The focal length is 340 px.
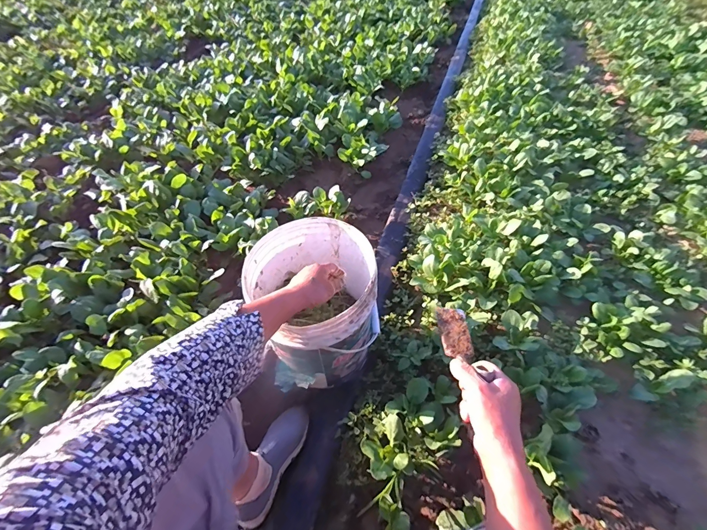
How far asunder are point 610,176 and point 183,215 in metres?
1.65

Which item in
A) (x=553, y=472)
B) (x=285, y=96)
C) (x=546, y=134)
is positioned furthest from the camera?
(x=285, y=96)

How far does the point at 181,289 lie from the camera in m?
0.99

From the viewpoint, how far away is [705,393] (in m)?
0.84

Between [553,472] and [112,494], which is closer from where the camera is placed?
[112,494]

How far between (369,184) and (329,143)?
27.5cm

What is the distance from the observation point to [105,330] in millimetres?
935

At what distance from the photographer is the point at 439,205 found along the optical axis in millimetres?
1379

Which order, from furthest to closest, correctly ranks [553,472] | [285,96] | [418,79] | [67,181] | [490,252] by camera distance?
[418,79] → [285,96] → [67,181] → [490,252] → [553,472]

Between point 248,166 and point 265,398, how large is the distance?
94.1 centimetres

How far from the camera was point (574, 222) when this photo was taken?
122.4 centimetres

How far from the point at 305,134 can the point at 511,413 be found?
143.5 cm

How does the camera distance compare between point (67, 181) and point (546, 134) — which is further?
point (546, 134)

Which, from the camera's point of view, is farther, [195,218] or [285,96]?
[285,96]

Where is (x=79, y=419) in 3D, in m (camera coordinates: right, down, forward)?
(-0.218, 0.124, 0.274)

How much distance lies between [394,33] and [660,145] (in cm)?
180.0

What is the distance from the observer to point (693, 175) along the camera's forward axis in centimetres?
138.0

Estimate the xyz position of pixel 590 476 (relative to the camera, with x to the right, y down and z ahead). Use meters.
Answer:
(0.524, 0.467, 0.758)

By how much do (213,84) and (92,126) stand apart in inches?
24.58

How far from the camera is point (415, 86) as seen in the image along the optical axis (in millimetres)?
2149

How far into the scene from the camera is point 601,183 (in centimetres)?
137.0

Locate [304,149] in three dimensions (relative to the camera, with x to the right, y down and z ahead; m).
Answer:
(-0.215, -0.513, 1.521)

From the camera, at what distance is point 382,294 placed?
111.6 centimetres
